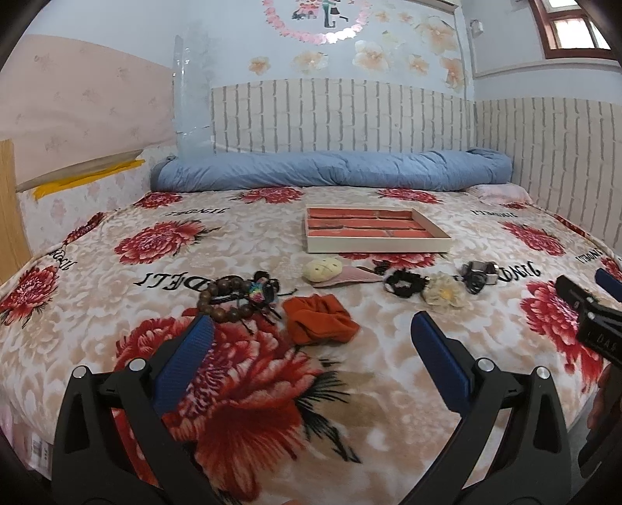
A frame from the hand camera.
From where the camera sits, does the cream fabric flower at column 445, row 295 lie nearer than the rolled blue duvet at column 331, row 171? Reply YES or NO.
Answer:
YES
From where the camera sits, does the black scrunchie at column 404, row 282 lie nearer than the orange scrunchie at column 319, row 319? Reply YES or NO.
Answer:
NO
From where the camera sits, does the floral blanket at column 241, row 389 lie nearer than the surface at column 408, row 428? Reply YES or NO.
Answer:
NO
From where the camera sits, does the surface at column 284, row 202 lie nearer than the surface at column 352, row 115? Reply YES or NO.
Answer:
YES
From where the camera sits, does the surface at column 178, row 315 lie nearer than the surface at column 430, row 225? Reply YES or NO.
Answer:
YES
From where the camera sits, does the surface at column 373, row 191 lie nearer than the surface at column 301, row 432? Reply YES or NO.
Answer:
NO
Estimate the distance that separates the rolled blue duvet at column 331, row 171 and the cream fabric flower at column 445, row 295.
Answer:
86.3 cm
